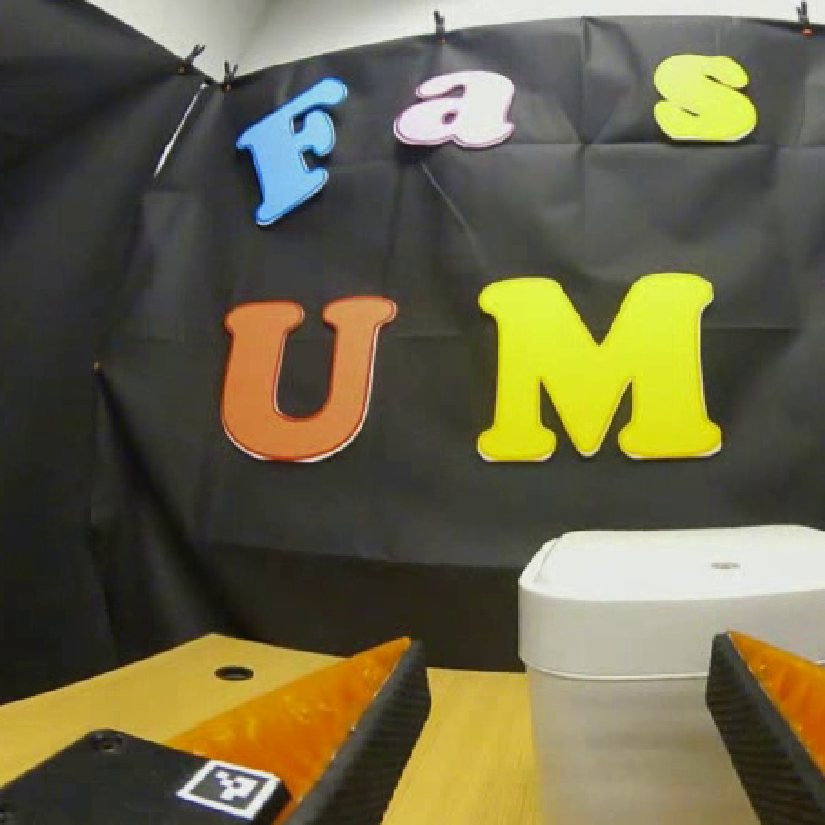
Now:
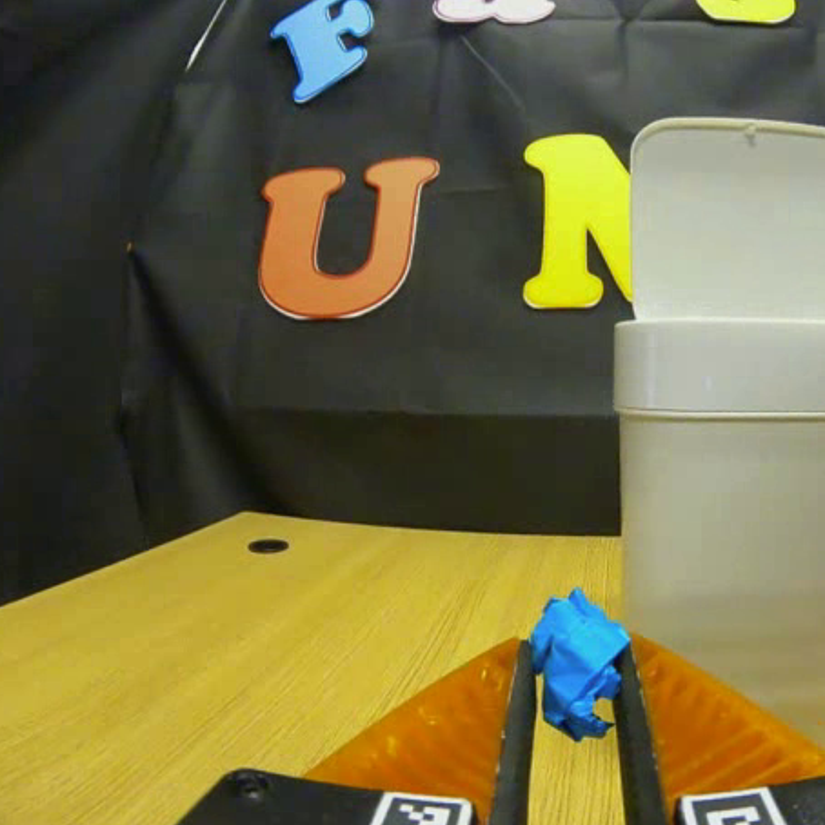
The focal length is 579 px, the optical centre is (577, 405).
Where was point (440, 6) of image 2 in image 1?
[401, 125]
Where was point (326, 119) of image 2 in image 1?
[287, 245]
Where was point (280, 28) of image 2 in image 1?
[245, 138]
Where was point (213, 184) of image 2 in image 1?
[177, 307]
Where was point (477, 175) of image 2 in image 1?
[433, 319]
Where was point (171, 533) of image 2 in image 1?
[143, 651]
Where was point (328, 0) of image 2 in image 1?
[292, 110]
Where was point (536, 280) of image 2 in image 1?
[491, 433]
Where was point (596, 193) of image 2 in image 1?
[550, 343]
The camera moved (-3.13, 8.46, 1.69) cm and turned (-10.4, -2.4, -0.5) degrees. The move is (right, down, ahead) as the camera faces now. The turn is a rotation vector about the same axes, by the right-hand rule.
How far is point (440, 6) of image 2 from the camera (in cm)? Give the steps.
Same point in image 1: (401, 125)
Lens distortion: too large to triangulate
Estimated depth ~ 78.5 cm
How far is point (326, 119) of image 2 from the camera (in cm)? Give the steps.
Same point in image 1: (287, 245)
Lens distortion: too large to triangulate
Estimated depth ~ 80.0 cm
